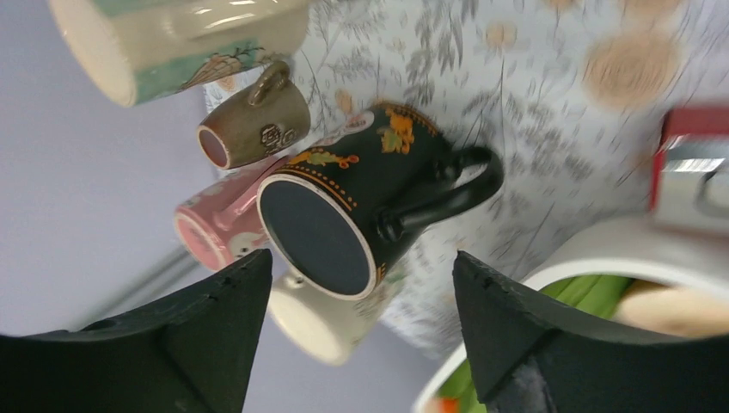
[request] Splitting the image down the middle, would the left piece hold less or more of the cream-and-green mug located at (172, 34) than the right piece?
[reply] more
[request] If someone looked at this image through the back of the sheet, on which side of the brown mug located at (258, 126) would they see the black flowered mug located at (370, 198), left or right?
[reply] left
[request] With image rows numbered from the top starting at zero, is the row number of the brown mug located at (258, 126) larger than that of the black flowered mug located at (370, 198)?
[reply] no
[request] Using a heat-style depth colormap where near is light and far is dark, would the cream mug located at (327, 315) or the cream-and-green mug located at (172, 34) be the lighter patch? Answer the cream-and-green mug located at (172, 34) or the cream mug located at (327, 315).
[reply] the cream-and-green mug
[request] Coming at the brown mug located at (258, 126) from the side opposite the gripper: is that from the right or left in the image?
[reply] left
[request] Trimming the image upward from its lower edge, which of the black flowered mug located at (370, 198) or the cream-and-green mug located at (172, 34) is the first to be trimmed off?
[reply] the black flowered mug
